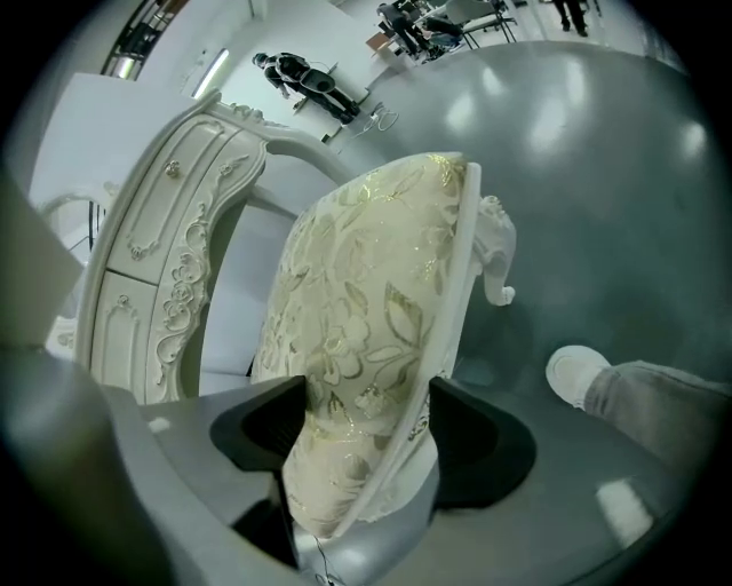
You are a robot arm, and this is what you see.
<question>Along the optical axis, what's the offset from point [263, 239] to point [273, 266]? In centimeters, please.</question>
<answer>14.0 cm</answer>
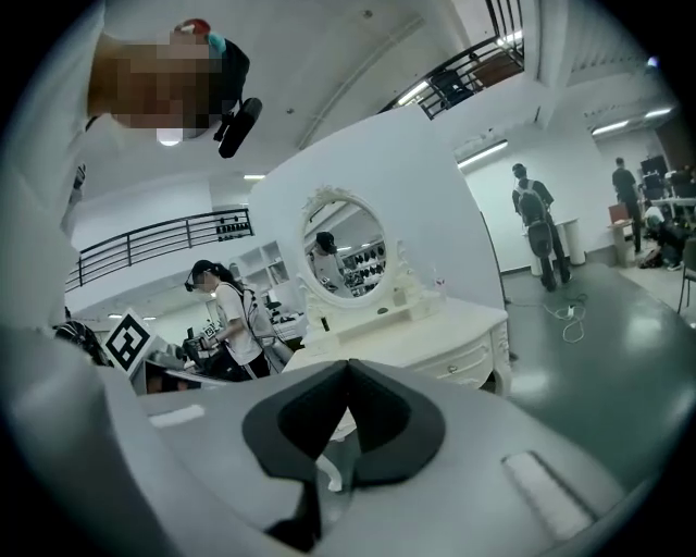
<question>Along the optical axis, what's the offset from the table at pixel [435, 333] to point [209, 232]? In centimeters, please.</question>
<answer>245.3 cm</answer>
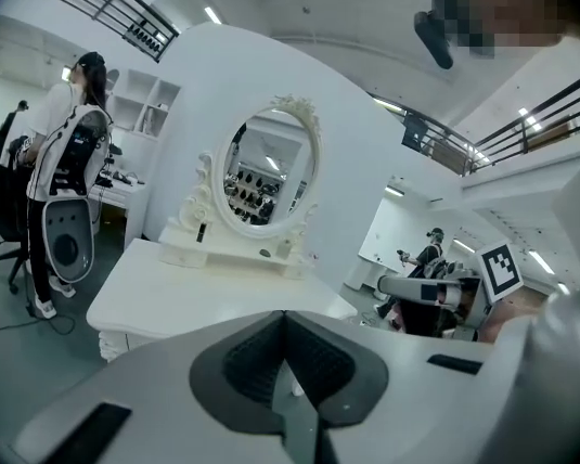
<question>Along the optical axis, what's the offset from point [366, 94] to point [420, 207]? In centimeters, please.</question>
<answer>229.3 cm</answer>
